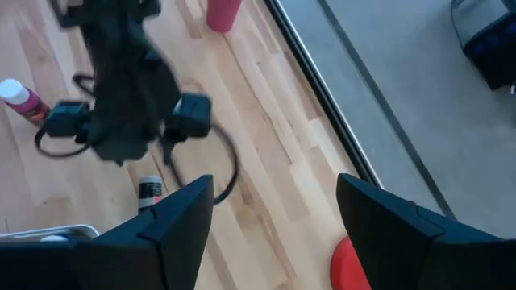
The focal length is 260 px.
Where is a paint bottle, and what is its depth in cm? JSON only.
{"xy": [18, 97], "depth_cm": 33.5}
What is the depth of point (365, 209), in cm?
8.5
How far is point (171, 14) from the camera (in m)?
0.548
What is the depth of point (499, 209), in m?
1.754
